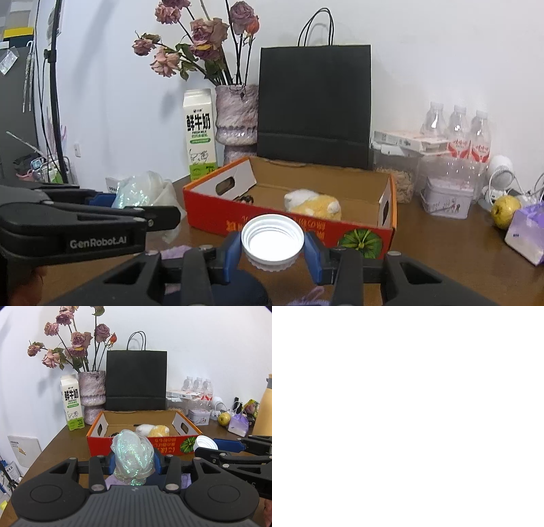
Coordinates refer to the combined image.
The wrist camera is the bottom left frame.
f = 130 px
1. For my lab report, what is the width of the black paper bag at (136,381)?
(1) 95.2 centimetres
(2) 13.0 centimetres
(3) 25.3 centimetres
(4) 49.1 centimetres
(3)
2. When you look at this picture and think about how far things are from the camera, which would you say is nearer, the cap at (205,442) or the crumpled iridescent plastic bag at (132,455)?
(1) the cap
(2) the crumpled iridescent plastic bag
(2)
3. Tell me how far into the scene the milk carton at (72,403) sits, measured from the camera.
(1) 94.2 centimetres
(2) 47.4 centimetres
(2)
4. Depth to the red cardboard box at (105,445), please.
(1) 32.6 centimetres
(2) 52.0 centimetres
(1)
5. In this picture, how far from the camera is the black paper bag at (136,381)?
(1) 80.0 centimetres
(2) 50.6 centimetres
(2)
